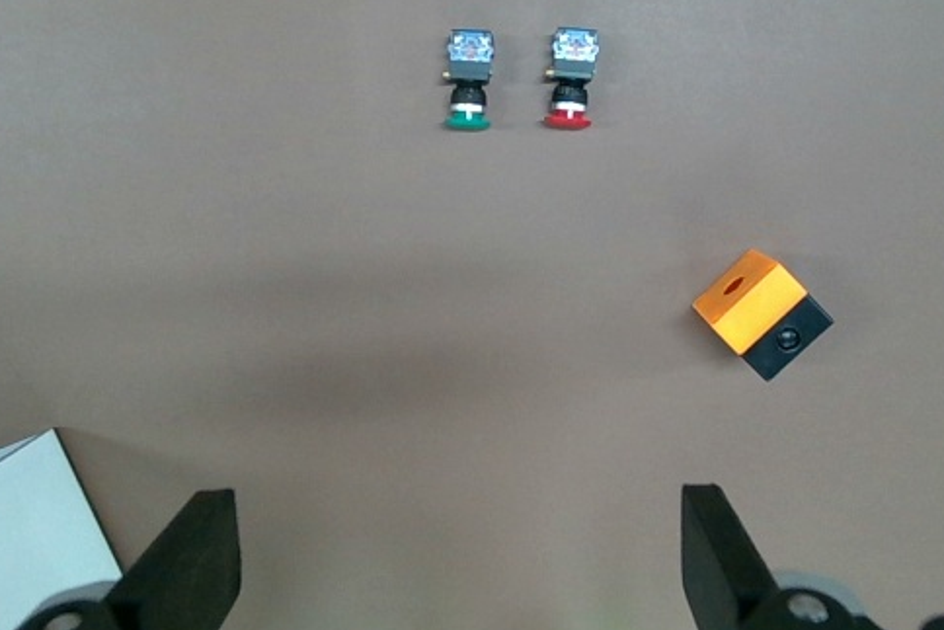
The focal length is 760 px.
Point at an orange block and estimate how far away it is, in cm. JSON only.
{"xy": [753, 295], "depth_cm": 57.9}
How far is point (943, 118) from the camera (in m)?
0.64
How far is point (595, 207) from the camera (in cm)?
65.1
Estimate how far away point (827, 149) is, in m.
0.64
